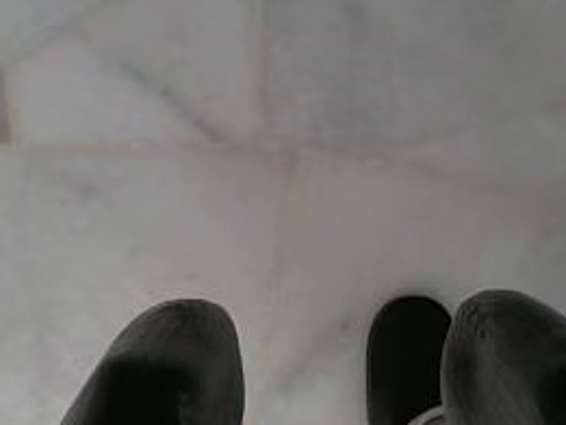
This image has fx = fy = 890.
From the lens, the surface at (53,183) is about 70 centimeters away.
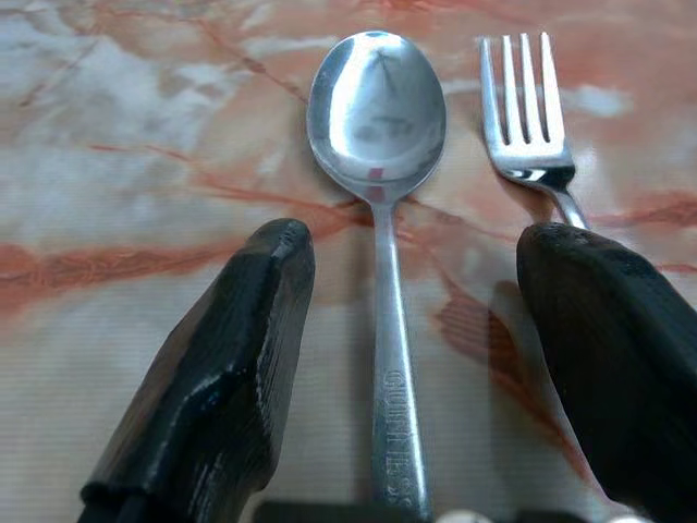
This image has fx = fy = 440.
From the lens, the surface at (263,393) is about 6 centimeters away.
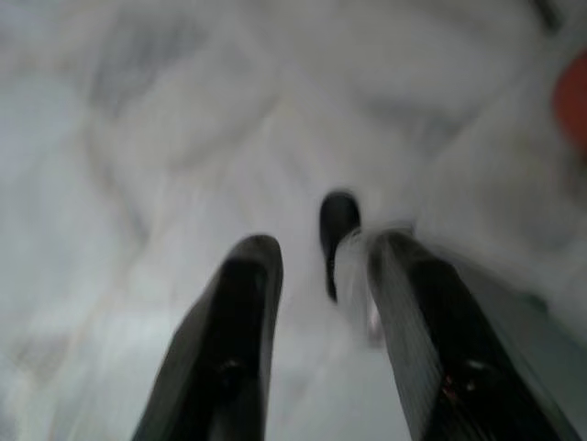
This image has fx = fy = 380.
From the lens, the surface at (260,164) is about 70 centimeters away.
